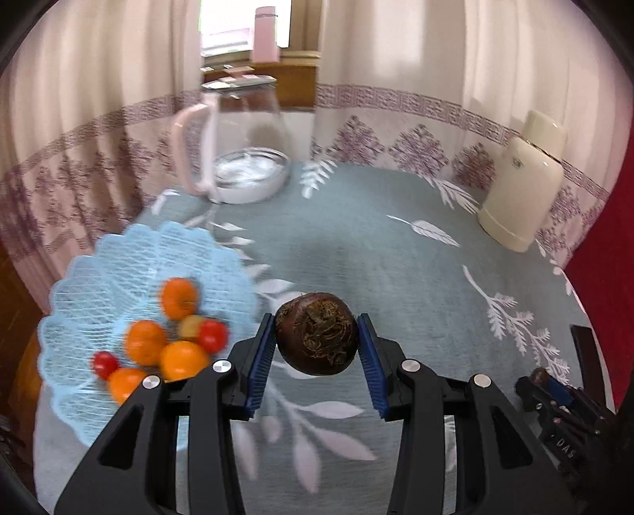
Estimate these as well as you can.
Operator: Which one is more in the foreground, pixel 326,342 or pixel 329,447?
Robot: pixel 326,342
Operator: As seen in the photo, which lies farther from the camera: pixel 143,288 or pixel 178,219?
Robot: pixel 178,219
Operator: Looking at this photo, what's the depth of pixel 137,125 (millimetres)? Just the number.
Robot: 403
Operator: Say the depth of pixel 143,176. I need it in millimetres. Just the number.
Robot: 494
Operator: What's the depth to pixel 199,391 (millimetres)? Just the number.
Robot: 61
